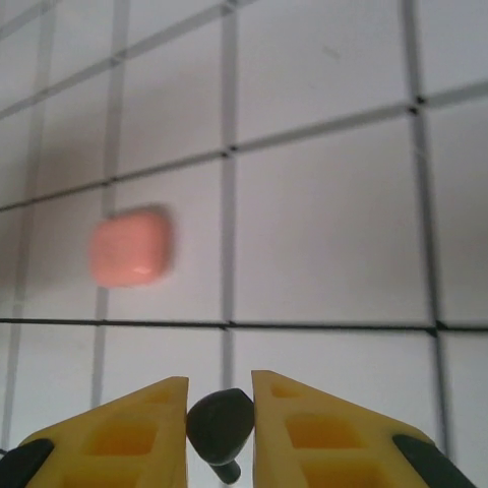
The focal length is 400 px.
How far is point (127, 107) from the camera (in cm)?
29.2
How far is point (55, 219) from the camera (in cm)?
31.9
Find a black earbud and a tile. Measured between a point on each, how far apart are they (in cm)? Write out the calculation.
Black earbud: at (221, 421), depth ≈ 9.3 cm
Tile: at (328, 200), depth ≈ 19.7 cm
Gap across the image ≈ 8.4 cm
Depth gap = 19.7 − 9.3 = 10.4 cm
Straight-line distance = √(gap across the image² + depth gap²) = √(8.4² + 10.4²) = 13.4 cm
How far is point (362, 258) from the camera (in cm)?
18.4
